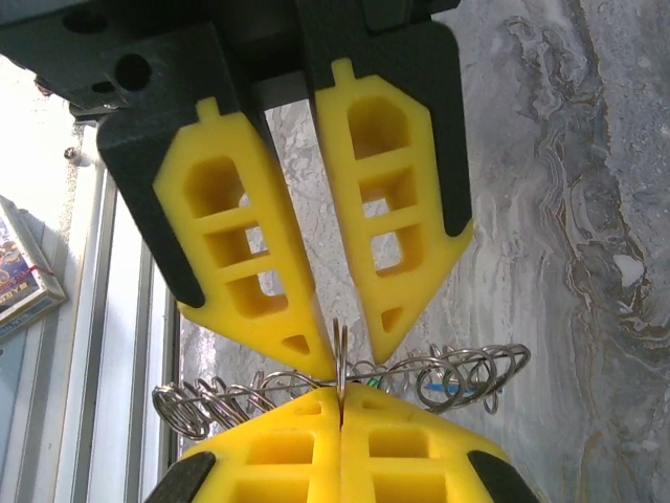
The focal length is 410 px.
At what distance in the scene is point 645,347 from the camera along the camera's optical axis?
24.6cm

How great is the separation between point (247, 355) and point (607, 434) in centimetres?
21.3

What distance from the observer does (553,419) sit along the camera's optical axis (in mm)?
233

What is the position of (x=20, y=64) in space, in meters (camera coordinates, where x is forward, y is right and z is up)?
(0.072, -0.056, 0.033)

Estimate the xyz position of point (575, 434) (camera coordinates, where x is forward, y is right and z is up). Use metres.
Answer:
(0.231, 0.136, -0.104)

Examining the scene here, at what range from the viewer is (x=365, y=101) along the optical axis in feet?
0.24

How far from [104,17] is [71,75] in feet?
0.06

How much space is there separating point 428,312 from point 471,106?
0.17m

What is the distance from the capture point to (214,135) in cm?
7.2

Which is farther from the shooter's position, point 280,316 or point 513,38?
point 513,38

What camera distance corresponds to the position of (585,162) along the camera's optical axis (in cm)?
29.1

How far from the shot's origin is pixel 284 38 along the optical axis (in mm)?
85

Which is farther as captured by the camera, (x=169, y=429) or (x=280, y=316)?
(x=169, y=429)

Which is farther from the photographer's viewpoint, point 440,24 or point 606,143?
point 606,143

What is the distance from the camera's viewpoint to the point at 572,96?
311 mm

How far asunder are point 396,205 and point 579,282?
0.23 meters

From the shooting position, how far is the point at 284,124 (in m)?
0.31
